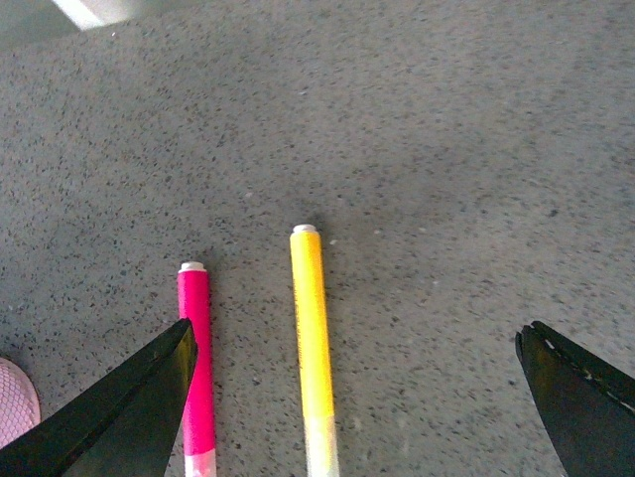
The spot at (115, 99) is it farther from camera than the spot at (423, 158)? Yes or no?
yes
Please report the distance between the lens and the pink pen at pixel (199, 407). (Unit: millimetres) Just the number.
191
Distance of the spot at (271, 123) from the lens? (Unit: millimetres) Just the number.
232
Check whether the distance from the camera to the spot at (567, 461) is below 170 mm. Yes or no?
yes
Not the pixel distance, the real one: how far is the spot at (487, 385) from the pink pen at pixel (199, 407)? (Unit: millimetres) Just the number.
138
Is the spot at (107, 181) at less than 100 mm from the camera? Yes or no?
no
the depth at the spot at (207, 219)? (Unit: millimetres) Just the number.
224
distance camera the spot at (487, 385)
(Unit: millimetres) Just the number.
184
